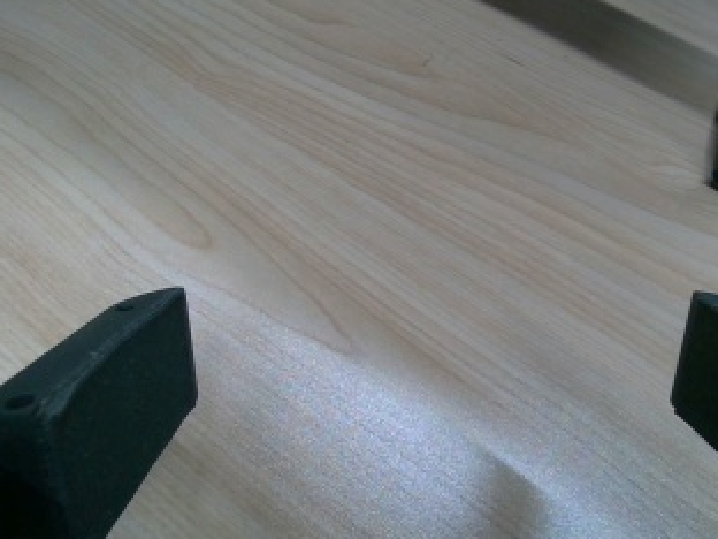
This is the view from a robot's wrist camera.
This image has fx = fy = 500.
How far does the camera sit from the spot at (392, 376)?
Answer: Approx. 171 mm
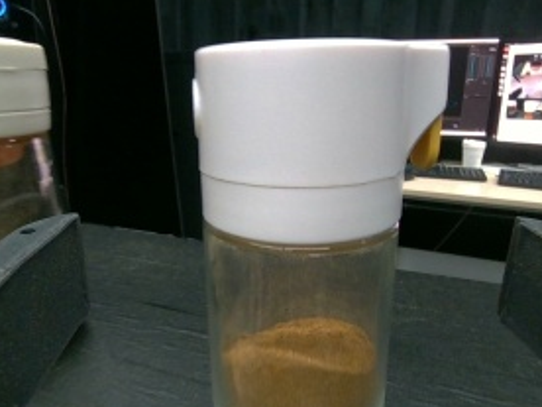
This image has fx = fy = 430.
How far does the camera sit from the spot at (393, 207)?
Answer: Approx. 119 mm
